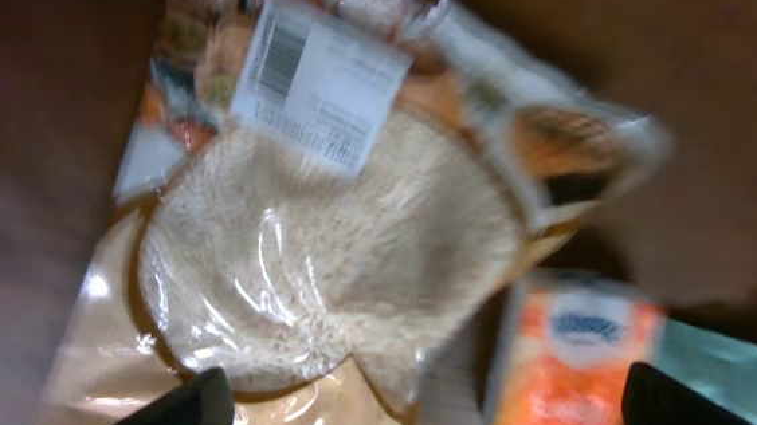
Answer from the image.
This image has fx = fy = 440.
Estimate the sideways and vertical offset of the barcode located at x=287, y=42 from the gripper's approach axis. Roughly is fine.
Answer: 43mm to the left; 67mm up.
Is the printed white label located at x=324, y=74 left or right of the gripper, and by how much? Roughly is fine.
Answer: 32mm to the left.
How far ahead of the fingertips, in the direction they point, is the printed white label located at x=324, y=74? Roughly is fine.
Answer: 73mm.
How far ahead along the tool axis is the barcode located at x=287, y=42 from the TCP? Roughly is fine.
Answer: 76mm.
